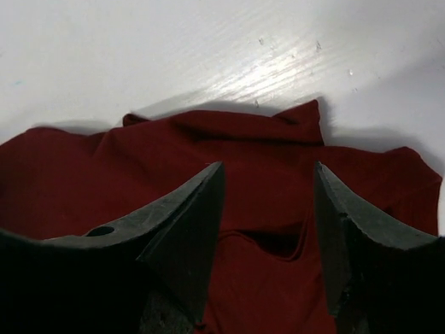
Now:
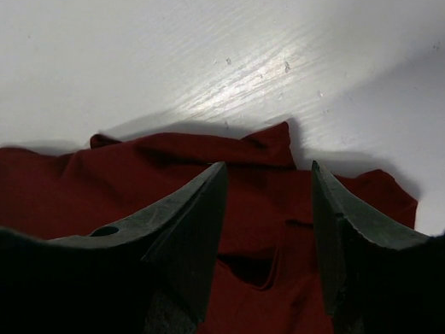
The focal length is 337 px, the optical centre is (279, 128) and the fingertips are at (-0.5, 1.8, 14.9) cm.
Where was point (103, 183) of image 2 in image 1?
[134, 160]
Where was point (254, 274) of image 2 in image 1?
[282, 246]
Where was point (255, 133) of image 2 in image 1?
[285, 111]
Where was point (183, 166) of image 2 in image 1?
[214, 141]
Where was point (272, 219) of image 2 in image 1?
[301, 194]
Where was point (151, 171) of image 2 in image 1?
[183, 146]
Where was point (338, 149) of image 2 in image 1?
[366, 126]
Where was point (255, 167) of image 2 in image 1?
[285, 143]
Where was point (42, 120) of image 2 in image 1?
[75, 100]
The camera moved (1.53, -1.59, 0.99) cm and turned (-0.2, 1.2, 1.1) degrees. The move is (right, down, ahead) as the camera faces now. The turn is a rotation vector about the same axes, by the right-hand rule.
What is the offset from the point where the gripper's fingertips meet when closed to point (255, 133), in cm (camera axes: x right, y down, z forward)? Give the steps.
Match in image 1: (285, 111)
Lens distortion: small
With the camera's turn undone = (285, 111) rotated by (0.2, -1.2, -1.1) degrees = (278, 110)
Shift in x = 278 - 255 = 23 px
Pixels from centre = 278 - 279 = -1 px
Depth = (focal length * move right - pixels from centre * move ahead) / shift = (337 * 1.53 - (-1) * 0.99) / 23 = (515.61 - (-0.99)) / 23 = 516.6 / 23 = 22.5 cm
Right of the camera = (x - centre x) * depth / focal length = (255 - 279) * 22.5 / 337 = -1.6 cm
Down from the camera = (y - centre y) * depth / focal length = (133 - 128) * 22.5 / 337 = 0.3 cm
From the fingertips = (right, down, depth) - fingertips = (-1.6, 0.3, 22.5) - (-0.5, 1.8, 14.9) = (-1.1, -1.5, 7.6) cm
If I closed now, would that point be between the fingertips? no
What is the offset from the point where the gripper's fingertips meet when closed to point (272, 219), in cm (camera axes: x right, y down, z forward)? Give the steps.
Match in image 1: (301, 194)
Lens distortion: small
With the camera's turn undone = (301, 194) rotated by (0.2, -1.2, -1.1) degrees = (295, 192)
Shift in y = 192 - 219 = -27 px
Pixels from centre = 192 - 128 = 64 px
Depth = (focal length * move down - pixels from centre * move ahead) / shift = (337 * (-1.59) - 64 * 0.99) / (-27) = (-535.83 - 63.36) / (-27) = -599.19 / (-27) = 22.2 cm
Right of the camera = (x - centre x) * depth / focal length = (272 - 279) * 22.2 / 337 = -0.5 cm
Down from the camera = (y - centre y) * depth / focal length = (219 - 128) * 22.2 / 337 = 6.0 cm
From the fingertips = (right, down, depth) - fingertips = (-0.5, 6.0, 22.2) - (-0.5, 1.8, 14.9) = (0.0, 4.2, 7.3) cm
If I closed now, would that point be between the fingertips? no
